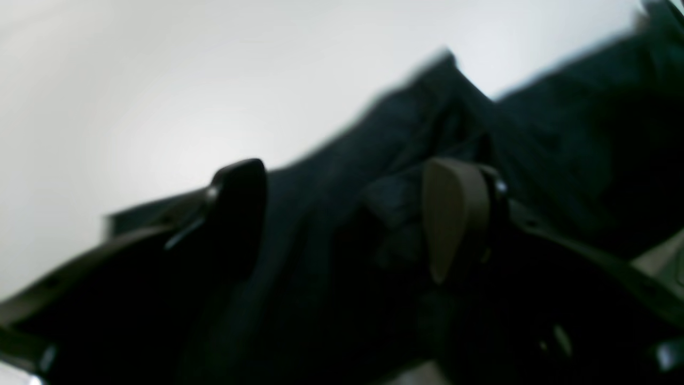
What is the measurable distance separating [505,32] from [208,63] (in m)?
0.22

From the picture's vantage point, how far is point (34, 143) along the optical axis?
0.19m

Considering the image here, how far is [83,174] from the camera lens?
0.600ft

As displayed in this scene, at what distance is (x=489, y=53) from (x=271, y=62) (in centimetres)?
15.5

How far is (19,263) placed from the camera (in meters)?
0.17

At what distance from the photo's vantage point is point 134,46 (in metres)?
0.21

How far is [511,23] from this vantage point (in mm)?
213

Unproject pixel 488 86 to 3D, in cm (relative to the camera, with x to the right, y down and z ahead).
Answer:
(9.2, -7.1, 18.9)

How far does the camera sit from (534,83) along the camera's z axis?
0.633 ft

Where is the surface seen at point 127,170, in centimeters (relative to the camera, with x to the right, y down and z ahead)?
(-13.9, -1.6, 18.3)

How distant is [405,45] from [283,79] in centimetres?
9.0

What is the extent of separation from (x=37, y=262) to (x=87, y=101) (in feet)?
0.35

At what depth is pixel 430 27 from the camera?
212 millimetres

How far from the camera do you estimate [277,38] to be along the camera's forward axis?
210 mm

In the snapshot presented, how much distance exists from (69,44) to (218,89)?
126mm

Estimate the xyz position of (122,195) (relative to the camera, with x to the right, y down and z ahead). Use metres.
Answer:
(-0.139, 0.000, 0.179)

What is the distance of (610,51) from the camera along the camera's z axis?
203 millimetres

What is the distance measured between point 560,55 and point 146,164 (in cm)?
29.1
